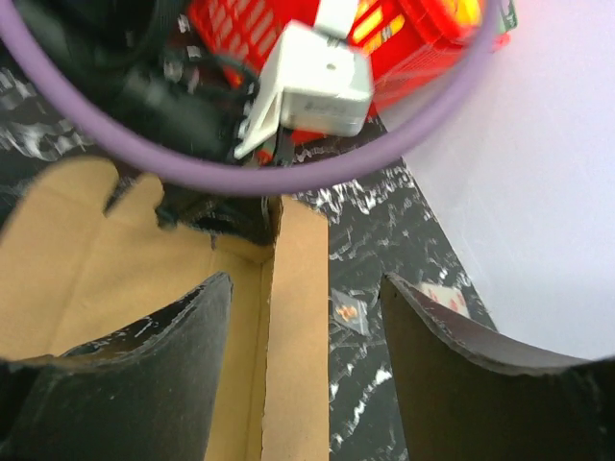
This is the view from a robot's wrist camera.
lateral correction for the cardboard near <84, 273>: Left
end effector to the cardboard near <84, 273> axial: 7.1 cm
